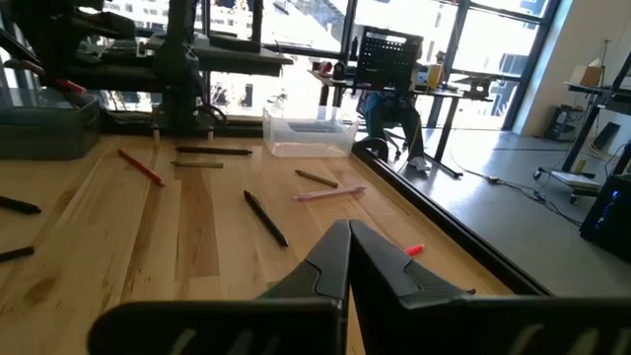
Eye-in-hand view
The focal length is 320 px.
**Can you estimate how far the spot at [158, 71] is from the spot at [347, 29] in millimetres? Digits only.**
3267

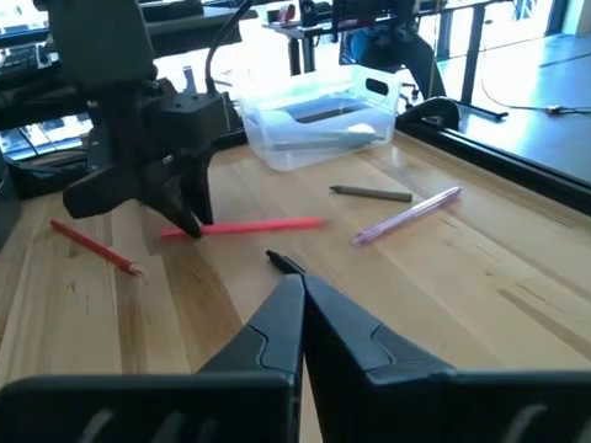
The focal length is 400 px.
**Can you estimate how far the spot at [70, 254] is from the spot at [518, 342] in millimetres? Digits only.**
393

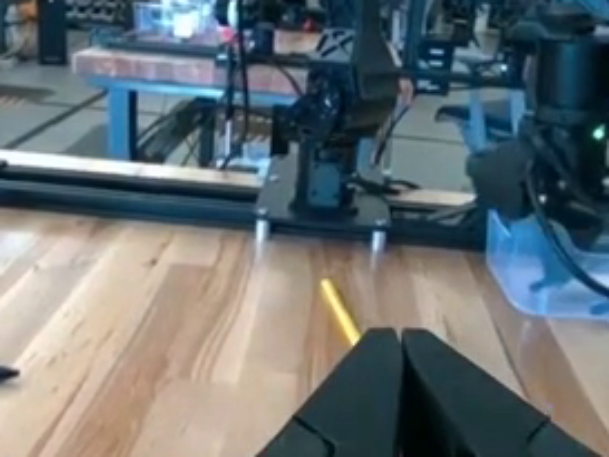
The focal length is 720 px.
**Can you estimate how far the spot at [114, 409] is from the spot at [335, 195] in millimetres? Digits only.**
325

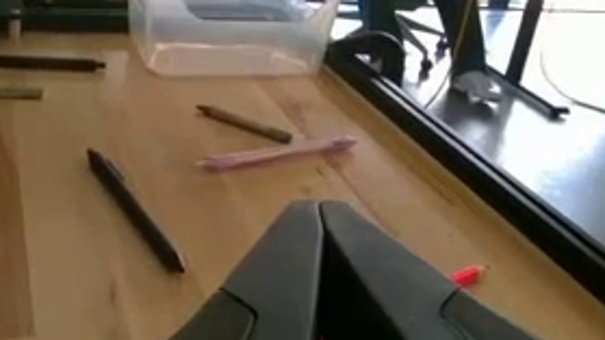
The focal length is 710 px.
**Can you estimate how far the spot at [339, 234] is from the spot at [105, 237] in millimetres? Digits only.**
345

